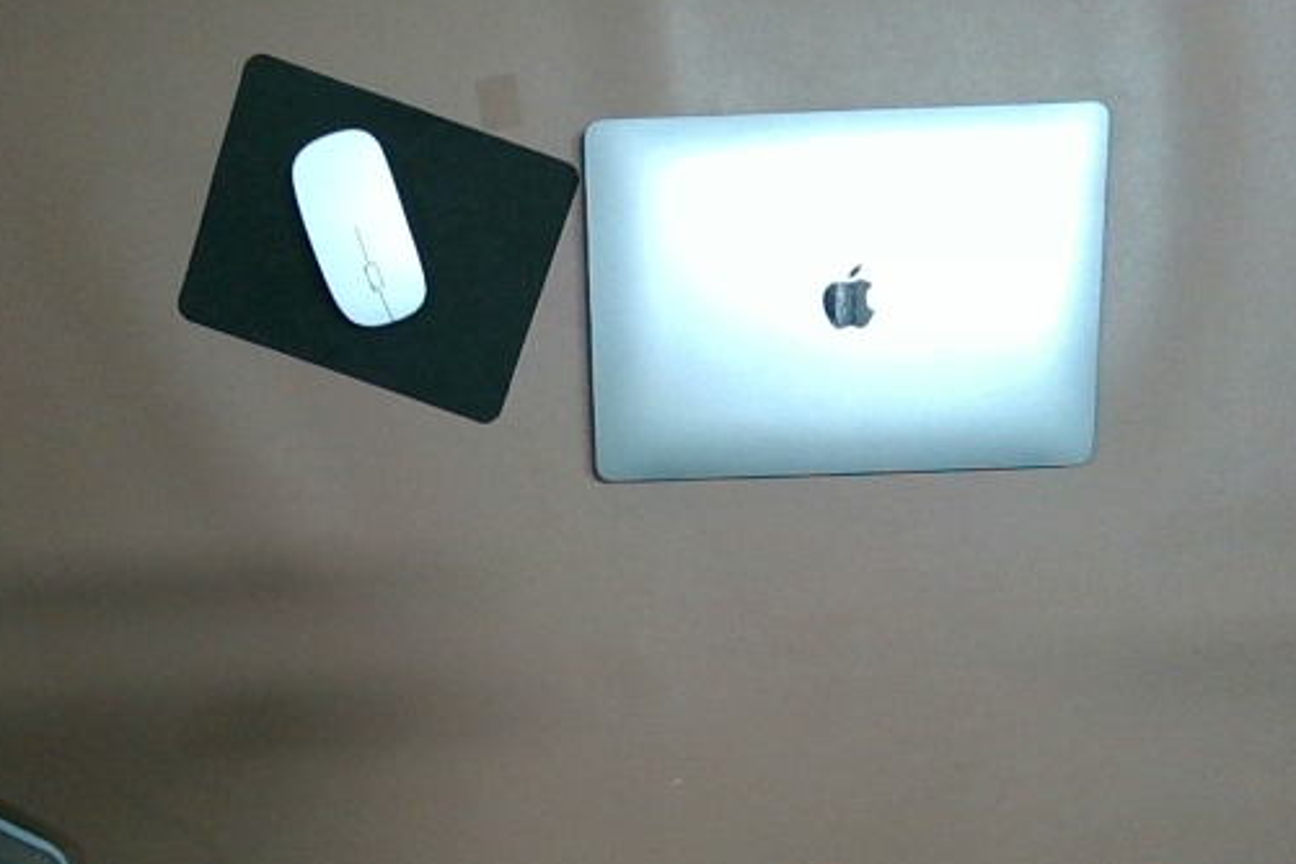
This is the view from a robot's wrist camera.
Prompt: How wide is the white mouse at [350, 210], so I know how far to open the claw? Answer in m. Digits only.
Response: 0.06

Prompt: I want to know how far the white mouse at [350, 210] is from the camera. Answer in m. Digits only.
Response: 0.58

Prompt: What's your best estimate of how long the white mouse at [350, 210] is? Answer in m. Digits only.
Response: 0.11

